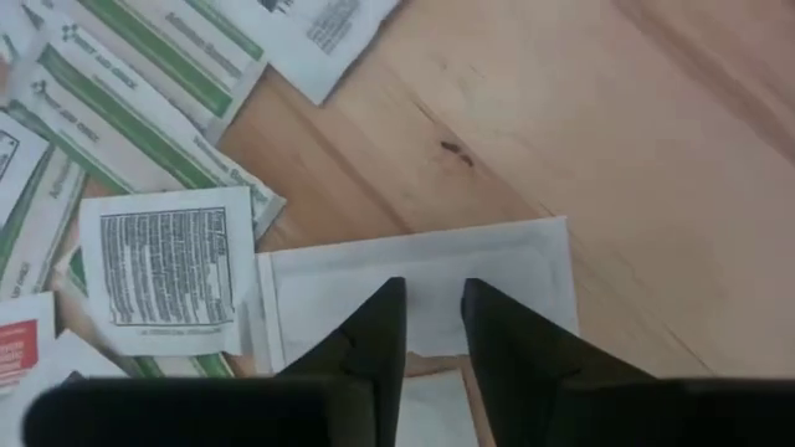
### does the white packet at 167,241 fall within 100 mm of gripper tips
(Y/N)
Y

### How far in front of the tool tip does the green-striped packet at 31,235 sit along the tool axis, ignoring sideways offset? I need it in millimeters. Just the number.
19

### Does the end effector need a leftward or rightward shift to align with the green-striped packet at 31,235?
left

